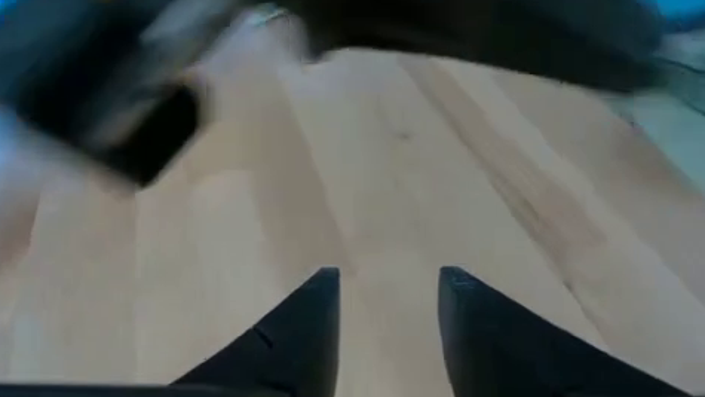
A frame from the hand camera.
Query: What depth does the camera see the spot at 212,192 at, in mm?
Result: I'd say 346 millimeters.
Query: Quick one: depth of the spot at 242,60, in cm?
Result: Close to 44.8 centimeters.
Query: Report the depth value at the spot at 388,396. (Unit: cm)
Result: The camera is 23.0 centimeters from the spot at 388,396.
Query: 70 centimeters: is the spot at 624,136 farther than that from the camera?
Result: No.
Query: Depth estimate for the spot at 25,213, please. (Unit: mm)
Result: I'd say 382 millimeters.
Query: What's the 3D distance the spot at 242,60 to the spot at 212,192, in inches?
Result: It comes to 6.4 inches.
